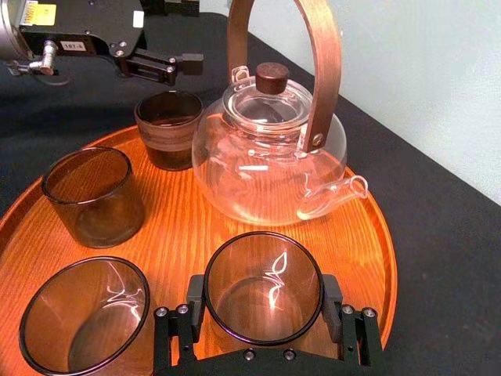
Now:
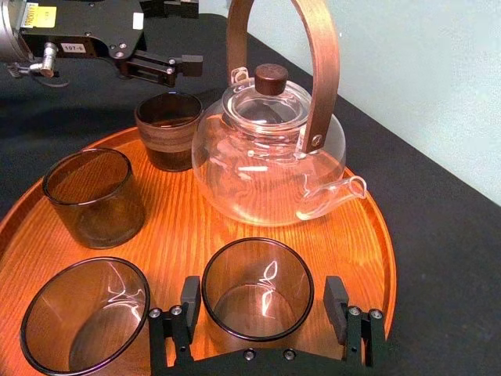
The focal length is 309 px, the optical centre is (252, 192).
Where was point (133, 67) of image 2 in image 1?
[133, 66]
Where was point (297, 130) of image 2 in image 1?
[298, 129]
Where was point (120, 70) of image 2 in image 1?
[120, 68]
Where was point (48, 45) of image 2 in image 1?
[48, 42]
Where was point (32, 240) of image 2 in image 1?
[31, 239]
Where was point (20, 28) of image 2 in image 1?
[20, 26]
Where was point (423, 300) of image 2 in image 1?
[424, 300]
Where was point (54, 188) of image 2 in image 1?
[53, 187]
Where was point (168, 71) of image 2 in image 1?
[168, 70]
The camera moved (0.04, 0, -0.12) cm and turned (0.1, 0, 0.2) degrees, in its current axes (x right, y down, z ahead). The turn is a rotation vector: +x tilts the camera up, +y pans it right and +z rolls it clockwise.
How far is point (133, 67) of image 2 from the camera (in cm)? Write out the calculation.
Match in image 1: (133, 66)
Lens distortion: small
With the camera's turn undone = (133, 66) rotated by (-0.1, 0, -0.2) degrees = (133, 67)
Shift in x = 133 − 133 = 0 px, too small to triangulate
Depth ≈ 27.1 cm
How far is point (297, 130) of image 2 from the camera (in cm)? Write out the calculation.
Match in image 1: (298, 129)
Lens distortion: small
With the camera's turn undone = (298, 129) rotated by (-0.1, 0, -0.2) degrees = (298, 129)
Shift in x = 298 − 297 = 1 px, too small to triangulate
Depth ≈ 23.3 cm
